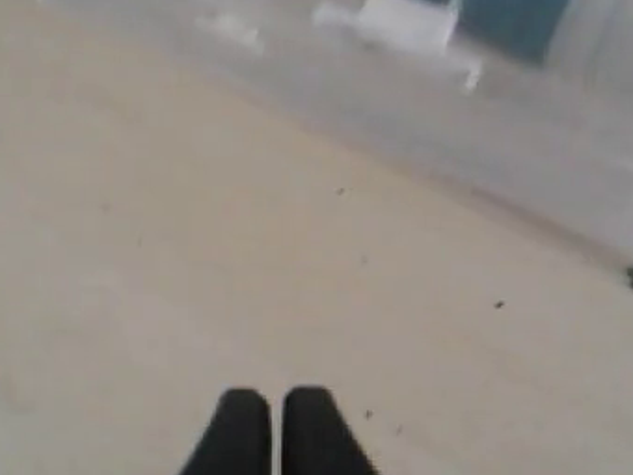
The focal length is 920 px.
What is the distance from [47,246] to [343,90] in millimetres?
128

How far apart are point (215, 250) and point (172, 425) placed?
0.221 ft

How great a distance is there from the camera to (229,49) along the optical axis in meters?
0.375

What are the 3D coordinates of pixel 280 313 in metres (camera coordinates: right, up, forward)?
(-0.013, -0.026, 0.316)

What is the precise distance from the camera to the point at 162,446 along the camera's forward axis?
287 mm

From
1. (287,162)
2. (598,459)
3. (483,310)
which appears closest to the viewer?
(598,459)

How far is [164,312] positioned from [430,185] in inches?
4.46

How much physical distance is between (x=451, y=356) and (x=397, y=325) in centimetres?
2.1

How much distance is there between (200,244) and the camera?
0.330 meters

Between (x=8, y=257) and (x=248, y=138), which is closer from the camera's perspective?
(x=8, y=257)

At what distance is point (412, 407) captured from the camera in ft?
0.981

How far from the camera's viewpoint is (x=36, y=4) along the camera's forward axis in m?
0.396

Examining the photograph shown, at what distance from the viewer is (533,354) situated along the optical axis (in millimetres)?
312

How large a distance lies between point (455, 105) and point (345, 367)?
0.337ft

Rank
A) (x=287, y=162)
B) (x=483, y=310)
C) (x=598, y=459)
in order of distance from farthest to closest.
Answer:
(x=287, y=162) → (x=483, y=310) → (x=598, y=459)

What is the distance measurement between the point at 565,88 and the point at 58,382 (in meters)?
0.189

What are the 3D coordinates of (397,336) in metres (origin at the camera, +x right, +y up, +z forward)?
(0.027, -0.033, 0.313)

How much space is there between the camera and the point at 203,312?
0.315 metres

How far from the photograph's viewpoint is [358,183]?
351 mm

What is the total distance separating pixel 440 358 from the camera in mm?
310

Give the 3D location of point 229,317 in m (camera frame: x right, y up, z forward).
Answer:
(-0.030, -0.027, 0.314)

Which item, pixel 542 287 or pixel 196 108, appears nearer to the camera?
pixel 542 287

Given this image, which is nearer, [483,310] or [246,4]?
[483,310]
